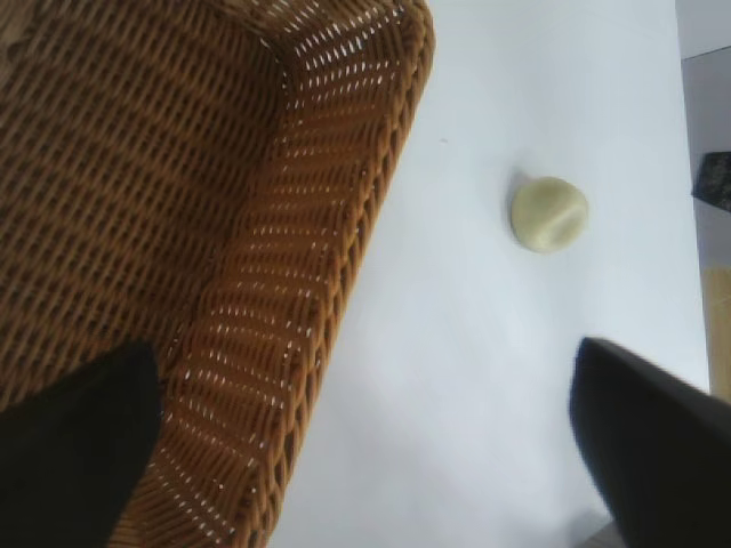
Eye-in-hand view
pixel (246, 210) camera depth (centimeters): 30.1
farther from camera (pixel (75, 360) vs pixel (226, 142)): pixel (226, 142)
distance from camera to pixel (579, 224) (centimeters): 44.1
